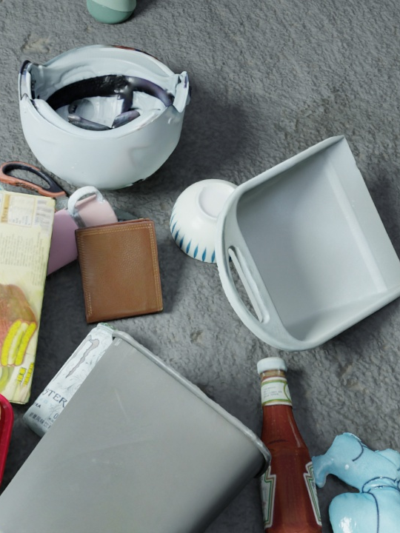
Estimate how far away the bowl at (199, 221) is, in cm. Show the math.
Edges: (213, 179), (190, 257)
Physical size: about 10.8 cm
Size in pixels = sqrt((213 - 190)^2 + (257 - 179)^2) = 81 px
Focal length: about 680 px
Depth = focal length * physical size / size in pixels = 680 * 10.8 / 81 = 90.7 cm
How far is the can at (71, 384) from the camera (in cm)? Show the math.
Edges: (110, 326), (30, 429)
Physical size: about 15.2 cm
Size in pixels = sqrt((110 - 30)^2 + (429 - 326)^2) = 130 px
Depth = focal length * physical size / size in pixels = 680 * 15.2 / 130 = 79.5 cm
